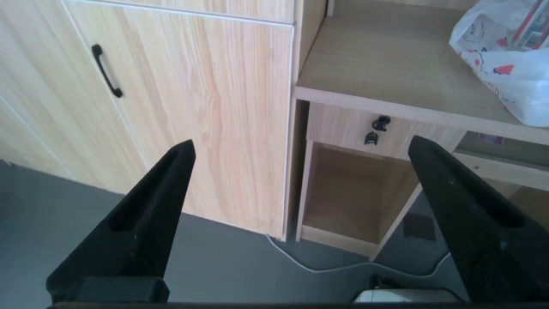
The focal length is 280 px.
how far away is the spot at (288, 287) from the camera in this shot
981 mm
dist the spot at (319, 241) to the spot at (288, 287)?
198 mm
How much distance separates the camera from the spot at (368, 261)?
1023 mm
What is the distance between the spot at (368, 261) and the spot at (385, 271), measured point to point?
65 mm
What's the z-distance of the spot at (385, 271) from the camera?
998 mm
